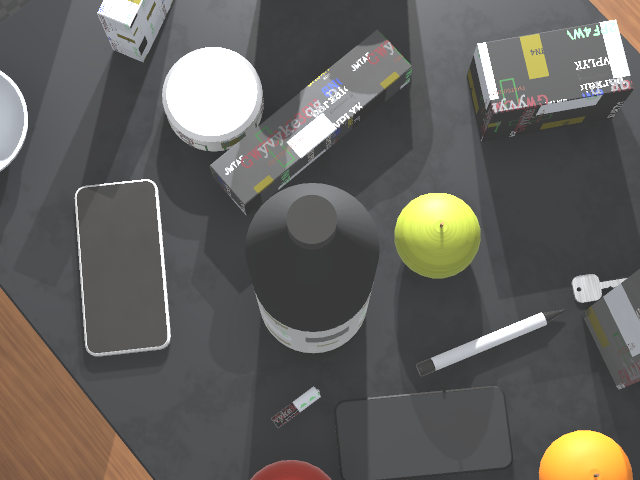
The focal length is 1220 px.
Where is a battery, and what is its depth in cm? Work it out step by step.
Pixel: (296, 407)
Opposite edges: (274, 423), (318, 390)
Apparent size = √((318 - 274)² + (423 - 390)²) = 55 px
Real size ≈ 4.5 cm
Depth = focal length × real size / apparent size = 1220 × 4.5 / 55 = 99.8 cm
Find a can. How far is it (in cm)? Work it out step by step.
Pixel: (213, 98)
Opposite edges: (180, 58), (244, 136)
Apparent size = √((244 - 180)² + (136 - 58)²) = 101 px
Real size ≈ 8.7 cm
Depth = focal length × real size / apparent size = 1220 × 8.7 / 101 = 105.1 cm
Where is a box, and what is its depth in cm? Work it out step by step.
Pixel: (311, 122)
Opposite edges: (226, 192), (397, 51)
Apparent size = √((397 - 226)² + (192 - 51)²) = 222 px
Real size ≈ 18.8 cm
Depth = focal length × real size / apparent size = 1220 × 18.8 / 222 = 103.3 cm
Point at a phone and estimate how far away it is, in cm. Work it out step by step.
Pixel: (122, 268)
Opposite edges: (114, 183), (129, 352)
Apparent size = √((129 - 114)² + (352 - 183)²) = 170 px
Real size ≈ 14.6 cm
Depth = focal length × real size / apparent size = 1220 × 14.6 / 170 = 104.8 cm
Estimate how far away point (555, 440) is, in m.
0.966
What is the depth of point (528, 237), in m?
1.035
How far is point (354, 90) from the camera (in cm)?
102.4
